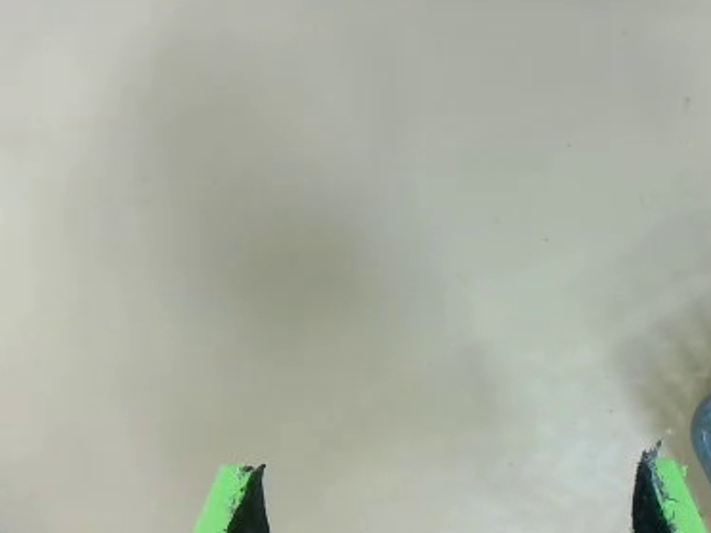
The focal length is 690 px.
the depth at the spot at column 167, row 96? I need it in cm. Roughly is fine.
About 30cm from the camera.

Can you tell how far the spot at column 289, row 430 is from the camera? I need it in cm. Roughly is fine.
It's 29cm away.

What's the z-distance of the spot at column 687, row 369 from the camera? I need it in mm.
Around 284mm.

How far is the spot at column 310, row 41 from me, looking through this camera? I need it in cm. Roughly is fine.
30cm or so.

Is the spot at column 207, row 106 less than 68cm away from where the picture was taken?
Yes.

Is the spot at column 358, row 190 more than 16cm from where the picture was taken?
Yes.

